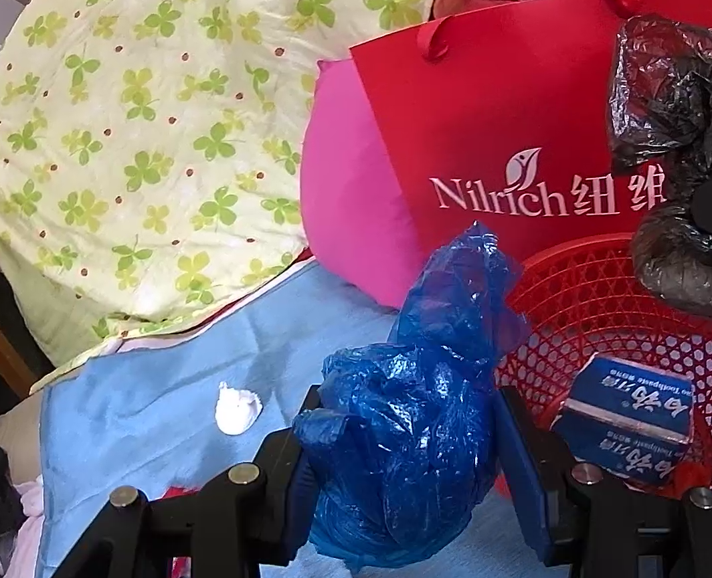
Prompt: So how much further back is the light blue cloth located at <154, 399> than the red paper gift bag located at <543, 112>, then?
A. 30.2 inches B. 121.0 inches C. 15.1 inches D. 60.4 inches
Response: C

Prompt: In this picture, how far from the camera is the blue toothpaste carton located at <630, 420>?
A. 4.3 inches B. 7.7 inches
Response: B

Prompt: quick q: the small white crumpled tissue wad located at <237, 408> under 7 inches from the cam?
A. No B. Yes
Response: A

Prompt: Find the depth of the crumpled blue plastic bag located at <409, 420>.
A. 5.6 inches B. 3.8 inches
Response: B

